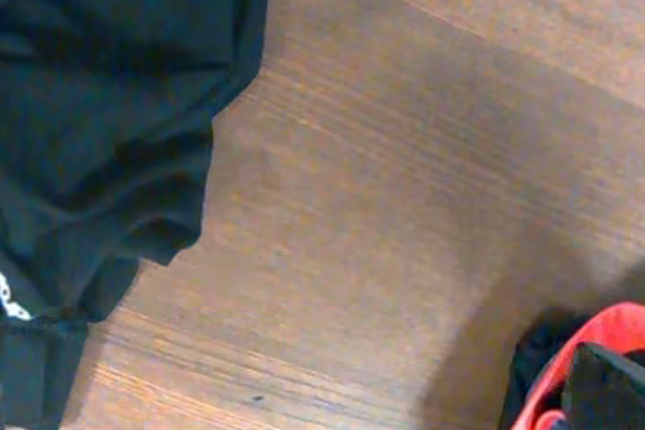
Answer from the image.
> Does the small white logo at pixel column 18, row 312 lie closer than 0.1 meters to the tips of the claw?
no
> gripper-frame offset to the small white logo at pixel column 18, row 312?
left: 0.134 meters / down: 0.118 meters / forward: 0.157 meters
